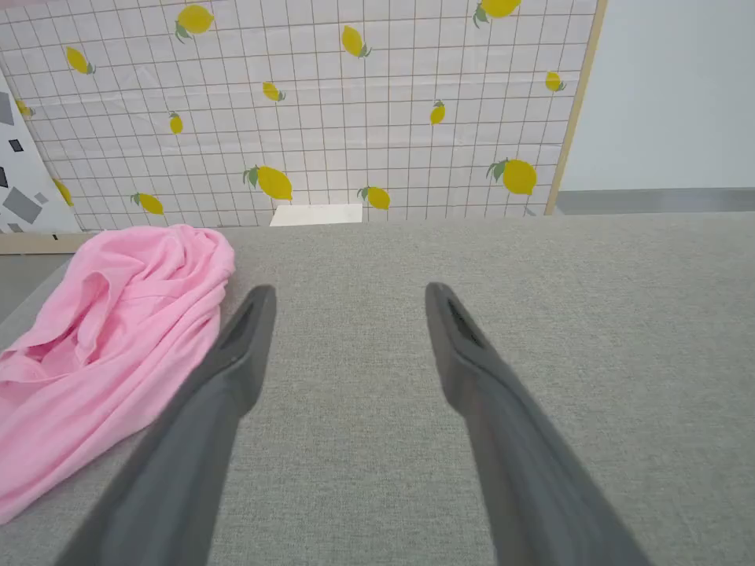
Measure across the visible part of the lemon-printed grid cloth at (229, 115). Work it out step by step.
Actual size ≈ 121.8 cm
Opposite edges: (22, 115), (569, 115)
Size in the image = 569 - 22 = 547 px
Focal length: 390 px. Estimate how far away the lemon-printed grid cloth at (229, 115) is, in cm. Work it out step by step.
Depth = focal length × actual size / size in the image = 390 × 121.8 / 547 = 86.8 cm
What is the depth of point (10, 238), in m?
1.09
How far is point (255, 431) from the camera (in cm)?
23.6
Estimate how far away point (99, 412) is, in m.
0.22
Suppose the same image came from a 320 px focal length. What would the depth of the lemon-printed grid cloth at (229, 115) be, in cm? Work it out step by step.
Depth = focal length × actual size / size in the image = 320 × 121.8 / 547 = 71.3 cm
